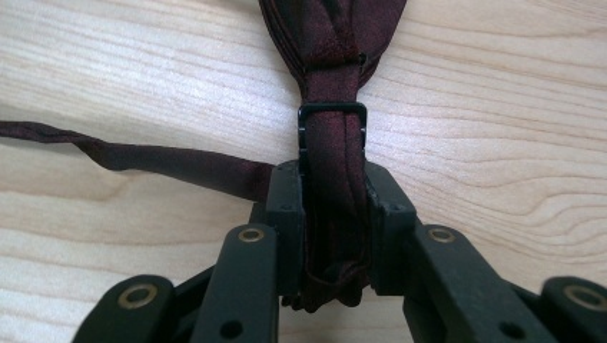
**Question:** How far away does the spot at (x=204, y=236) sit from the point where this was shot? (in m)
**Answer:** 0.108 m

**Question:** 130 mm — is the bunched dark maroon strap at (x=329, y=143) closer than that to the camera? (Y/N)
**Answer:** Y

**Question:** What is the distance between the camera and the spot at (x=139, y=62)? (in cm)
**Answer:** 10.7 cm

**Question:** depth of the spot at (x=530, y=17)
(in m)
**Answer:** 0.120 m

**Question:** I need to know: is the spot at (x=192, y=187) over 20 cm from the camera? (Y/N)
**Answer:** N

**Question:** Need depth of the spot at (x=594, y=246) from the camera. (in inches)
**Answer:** 4.8 in

